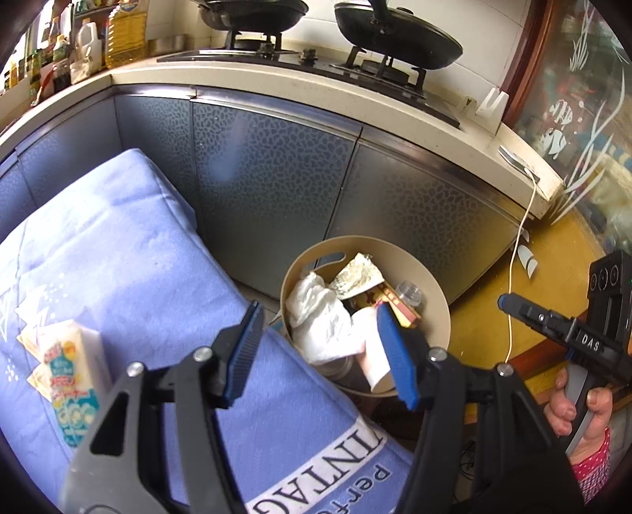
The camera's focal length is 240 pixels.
Could you estimate how far the bin near 436,316 is from the camera? 30 centimetres
I wonder if point 289,328 is further away from the camera than point 527,262. (yes/no) No
Along the viewing direction, how far away is point 275,195? 52 centimetres
Determine the additional camera distance of point 513,333 over point 437,363. 25 centimetres
Which is at less depth: point 309,382 or point 136,170? Point 309,382
If you measured straight from point 437,363 to the bin near 436,316 with a ruler, what would you get? 26 centimetres
